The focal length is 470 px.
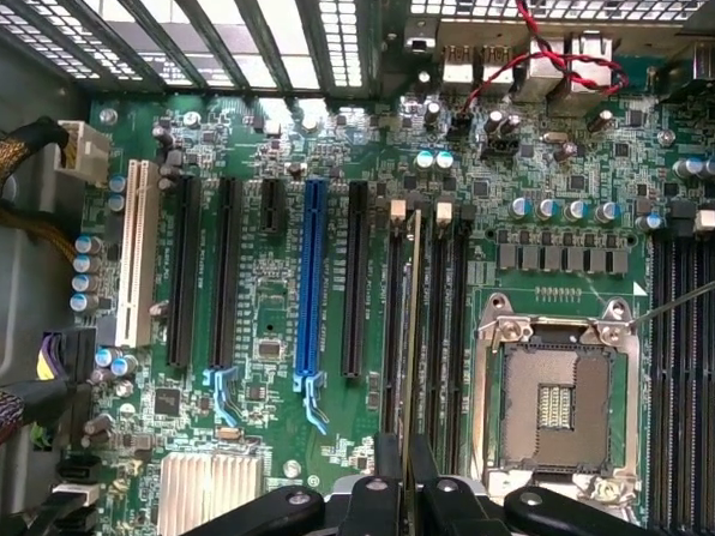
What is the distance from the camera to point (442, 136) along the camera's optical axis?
22.8cm

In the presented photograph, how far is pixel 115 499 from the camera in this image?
224 mm

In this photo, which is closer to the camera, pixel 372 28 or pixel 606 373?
pixel 372 28

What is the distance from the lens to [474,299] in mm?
222

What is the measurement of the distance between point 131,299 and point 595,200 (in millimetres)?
221

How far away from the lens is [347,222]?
0.222m

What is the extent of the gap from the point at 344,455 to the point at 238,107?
0.577ft

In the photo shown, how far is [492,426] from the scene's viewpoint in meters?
0.218

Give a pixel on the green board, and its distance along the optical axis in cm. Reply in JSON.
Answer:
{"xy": [270, 336], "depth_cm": 22.6}

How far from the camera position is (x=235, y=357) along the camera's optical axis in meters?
0.226

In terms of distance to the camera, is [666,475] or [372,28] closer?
[372,28]

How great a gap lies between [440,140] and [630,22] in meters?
0.090

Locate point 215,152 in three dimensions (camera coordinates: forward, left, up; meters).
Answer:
(0.232, 0.070, 0.057)

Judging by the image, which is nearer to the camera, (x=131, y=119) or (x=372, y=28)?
(x=372, y=28)

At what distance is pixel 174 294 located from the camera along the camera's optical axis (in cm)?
21.8

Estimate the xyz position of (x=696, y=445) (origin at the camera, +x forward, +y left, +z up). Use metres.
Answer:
(0.213, -0.157, -0.082)

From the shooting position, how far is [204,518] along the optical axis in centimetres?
21.6

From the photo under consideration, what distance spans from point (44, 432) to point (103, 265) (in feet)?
0.258
